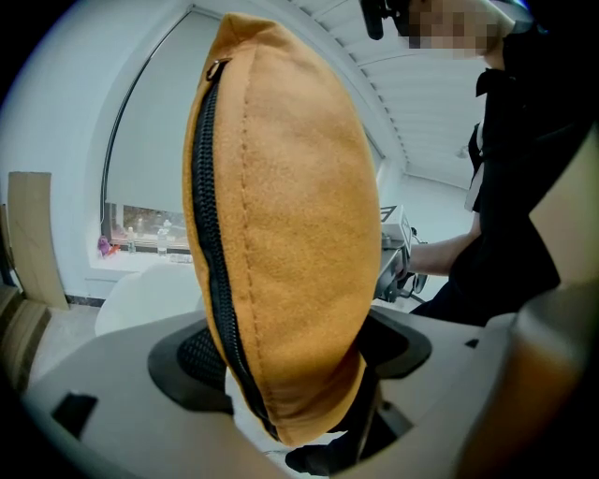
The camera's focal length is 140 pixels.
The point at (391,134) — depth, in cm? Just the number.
187.0
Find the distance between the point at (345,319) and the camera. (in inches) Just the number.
2.5
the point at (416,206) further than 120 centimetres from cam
Yes.
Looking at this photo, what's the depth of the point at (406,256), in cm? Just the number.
20.3
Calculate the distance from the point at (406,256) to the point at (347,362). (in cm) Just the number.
20.6
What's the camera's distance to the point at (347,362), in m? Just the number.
0.070
